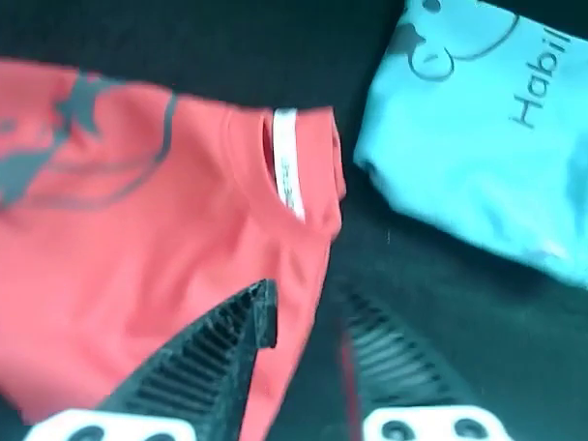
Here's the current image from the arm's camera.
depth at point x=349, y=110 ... 10.5 inches
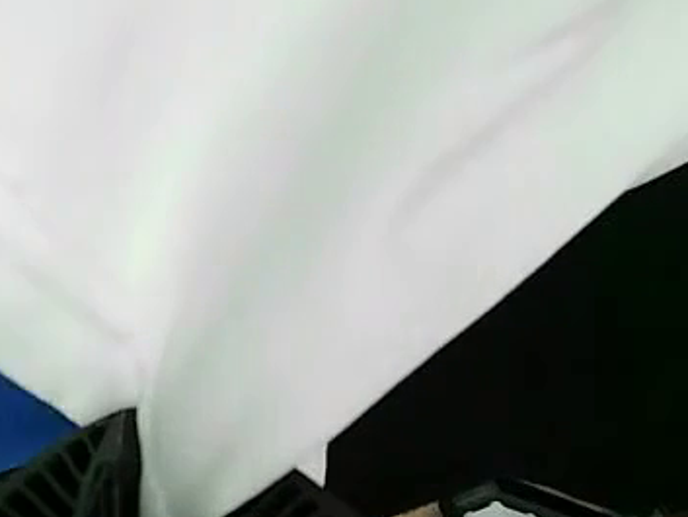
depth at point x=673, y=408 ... 8.8 inches
